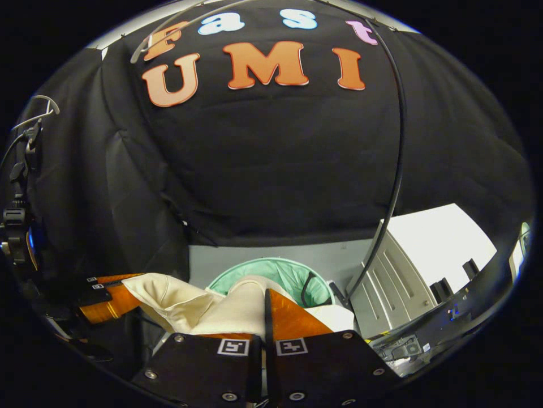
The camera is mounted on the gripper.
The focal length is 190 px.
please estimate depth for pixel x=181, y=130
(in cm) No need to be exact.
79cm

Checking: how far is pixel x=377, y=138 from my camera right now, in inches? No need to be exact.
33in

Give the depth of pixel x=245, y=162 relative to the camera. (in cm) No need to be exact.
92cm

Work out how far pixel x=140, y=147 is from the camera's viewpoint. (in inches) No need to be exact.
31in

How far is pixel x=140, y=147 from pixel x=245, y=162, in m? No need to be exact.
0.63m

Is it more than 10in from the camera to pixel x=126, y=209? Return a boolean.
true

